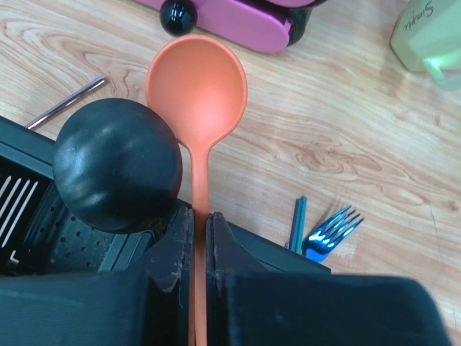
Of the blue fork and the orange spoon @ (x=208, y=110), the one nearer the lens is the orange spoon.
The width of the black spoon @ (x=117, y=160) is 0.047 metres.
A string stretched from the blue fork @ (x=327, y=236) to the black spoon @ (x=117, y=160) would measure 0.236 metres.
